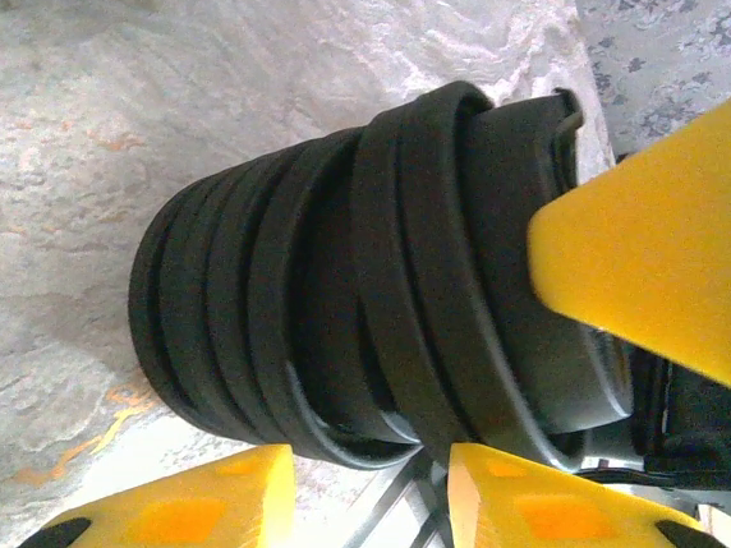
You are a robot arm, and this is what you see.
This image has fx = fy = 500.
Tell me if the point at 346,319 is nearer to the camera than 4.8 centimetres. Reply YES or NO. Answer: NO
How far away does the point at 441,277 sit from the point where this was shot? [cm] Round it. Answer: ~8 centimetres
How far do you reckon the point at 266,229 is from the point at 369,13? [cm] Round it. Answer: ~16 centimetres
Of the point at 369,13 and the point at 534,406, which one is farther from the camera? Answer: the point at 369,13
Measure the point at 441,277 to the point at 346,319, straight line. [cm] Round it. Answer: ~2 centimetres
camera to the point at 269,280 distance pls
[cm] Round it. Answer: ~10 centimetres
